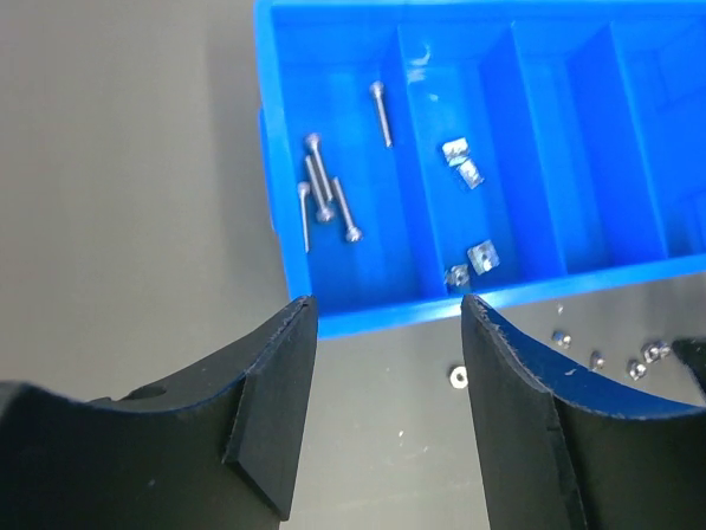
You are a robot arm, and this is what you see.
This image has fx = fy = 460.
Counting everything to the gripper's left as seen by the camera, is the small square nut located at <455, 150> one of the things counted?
No

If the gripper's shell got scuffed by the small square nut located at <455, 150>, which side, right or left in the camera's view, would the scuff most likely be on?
Right

